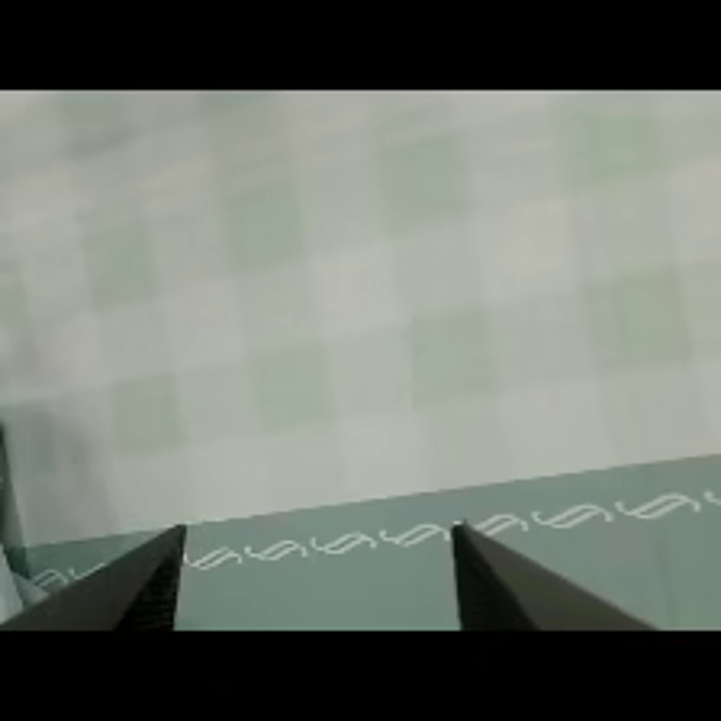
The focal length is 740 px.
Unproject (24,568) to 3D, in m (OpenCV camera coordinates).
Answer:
(-0.167, 0.097, 0.427)

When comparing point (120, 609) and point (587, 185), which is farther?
point (587, 185)

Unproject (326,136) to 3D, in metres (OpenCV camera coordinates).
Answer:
(0.007, -0.127, 0.356)

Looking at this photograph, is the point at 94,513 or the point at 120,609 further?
the point at 94,513

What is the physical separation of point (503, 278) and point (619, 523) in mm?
122

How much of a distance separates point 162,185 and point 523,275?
188 mm

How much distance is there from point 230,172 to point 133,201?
56 mm

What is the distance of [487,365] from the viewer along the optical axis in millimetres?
344

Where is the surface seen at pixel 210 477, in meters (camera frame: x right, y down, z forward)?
(-0.054, 0.041, 0.389)

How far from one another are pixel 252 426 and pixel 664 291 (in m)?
0.202

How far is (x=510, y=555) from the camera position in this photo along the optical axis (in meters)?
0.171

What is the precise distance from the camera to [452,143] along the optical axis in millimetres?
339

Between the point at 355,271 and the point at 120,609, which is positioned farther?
the point at 355,271

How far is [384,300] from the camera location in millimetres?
355

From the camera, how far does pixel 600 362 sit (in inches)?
13.01

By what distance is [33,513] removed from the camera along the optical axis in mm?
422

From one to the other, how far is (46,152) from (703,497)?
369 mm

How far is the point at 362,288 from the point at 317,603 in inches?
6.34

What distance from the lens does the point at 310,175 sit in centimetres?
36.0

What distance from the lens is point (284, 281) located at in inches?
14.51

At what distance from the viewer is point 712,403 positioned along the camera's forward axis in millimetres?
319
